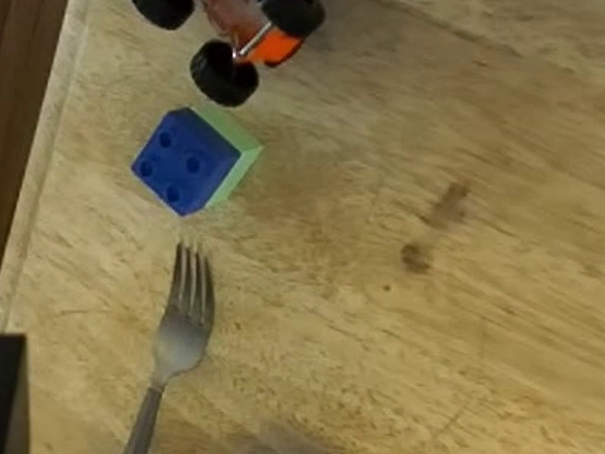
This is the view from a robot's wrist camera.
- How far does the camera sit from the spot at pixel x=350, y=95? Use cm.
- 46.2 cm
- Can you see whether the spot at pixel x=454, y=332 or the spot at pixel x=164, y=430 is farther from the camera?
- the spot at pixel x=164, y=430
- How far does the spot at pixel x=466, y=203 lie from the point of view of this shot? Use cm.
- 45.3 cm
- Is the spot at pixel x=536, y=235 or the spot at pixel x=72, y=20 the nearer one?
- the spot at pixel x=536, y=235
